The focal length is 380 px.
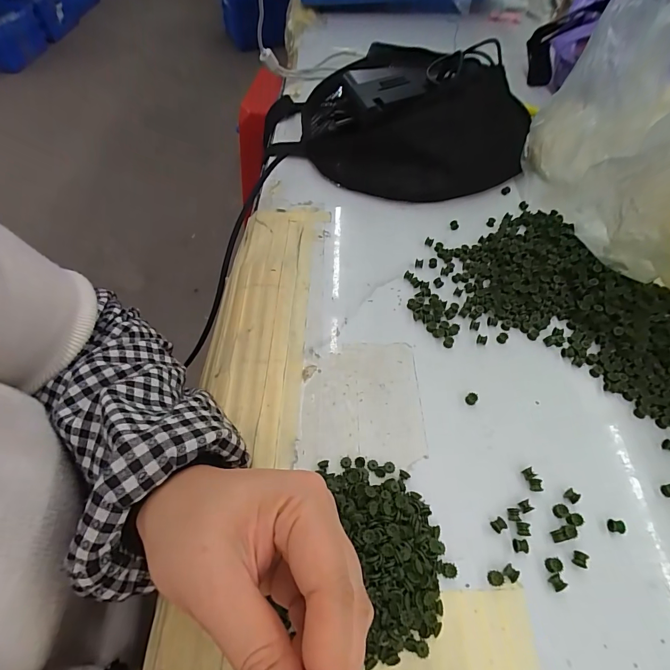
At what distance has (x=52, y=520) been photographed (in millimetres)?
190

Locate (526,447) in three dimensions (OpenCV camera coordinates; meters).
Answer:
(0.129, 0.076, 0.258)

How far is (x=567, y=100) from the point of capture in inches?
13.88

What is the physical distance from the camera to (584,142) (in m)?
0.34

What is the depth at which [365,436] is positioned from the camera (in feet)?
0.86

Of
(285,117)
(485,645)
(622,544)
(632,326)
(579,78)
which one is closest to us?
(485,645)

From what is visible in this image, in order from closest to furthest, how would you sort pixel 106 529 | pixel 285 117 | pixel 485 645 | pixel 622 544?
pixel 106 529 → pixel 485 645 → pixel 622 544 → pixel 285 117

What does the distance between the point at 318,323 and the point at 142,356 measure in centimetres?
13.2

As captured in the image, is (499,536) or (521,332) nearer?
(499,536)

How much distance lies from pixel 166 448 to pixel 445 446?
0.575 ft

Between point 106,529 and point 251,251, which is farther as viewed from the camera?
point 251,251

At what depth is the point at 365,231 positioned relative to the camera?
14.63 inches

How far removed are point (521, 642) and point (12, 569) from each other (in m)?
0.25

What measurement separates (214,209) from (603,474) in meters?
1.65

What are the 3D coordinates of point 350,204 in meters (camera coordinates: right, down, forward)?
(0.016, -0.134, 0.392)

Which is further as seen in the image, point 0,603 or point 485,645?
point 485,645

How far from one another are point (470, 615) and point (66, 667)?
240 millimetres

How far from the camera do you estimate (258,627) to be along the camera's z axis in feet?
0.44

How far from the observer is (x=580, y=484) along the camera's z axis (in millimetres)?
244

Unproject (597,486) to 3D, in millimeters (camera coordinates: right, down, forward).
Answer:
(167, 97, 243)

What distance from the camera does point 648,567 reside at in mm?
221

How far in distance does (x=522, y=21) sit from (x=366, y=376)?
0.78 meters

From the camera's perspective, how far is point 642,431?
0.27 m
